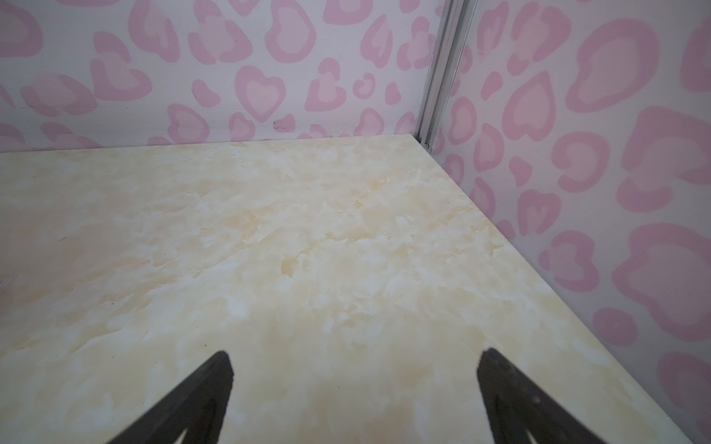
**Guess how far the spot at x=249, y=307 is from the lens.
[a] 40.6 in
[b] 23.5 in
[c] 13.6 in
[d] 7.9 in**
d

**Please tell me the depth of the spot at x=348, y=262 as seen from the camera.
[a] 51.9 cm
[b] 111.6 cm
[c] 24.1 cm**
c

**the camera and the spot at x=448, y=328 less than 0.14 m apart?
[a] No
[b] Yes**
a

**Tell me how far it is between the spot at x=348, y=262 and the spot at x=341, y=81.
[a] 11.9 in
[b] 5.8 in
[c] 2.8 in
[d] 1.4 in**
a

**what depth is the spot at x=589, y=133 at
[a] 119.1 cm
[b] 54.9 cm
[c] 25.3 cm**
c

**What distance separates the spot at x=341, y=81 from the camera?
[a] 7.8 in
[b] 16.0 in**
b

